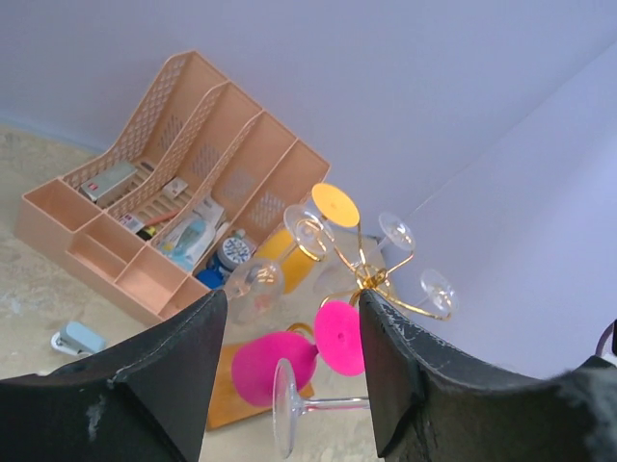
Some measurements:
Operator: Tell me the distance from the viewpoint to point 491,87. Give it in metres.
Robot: About 0.874 m.
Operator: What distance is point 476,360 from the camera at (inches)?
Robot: I'd estimate 3.2 in.
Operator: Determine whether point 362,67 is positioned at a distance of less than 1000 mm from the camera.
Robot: Yes
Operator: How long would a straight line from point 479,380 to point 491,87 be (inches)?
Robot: roughly 38.3 in
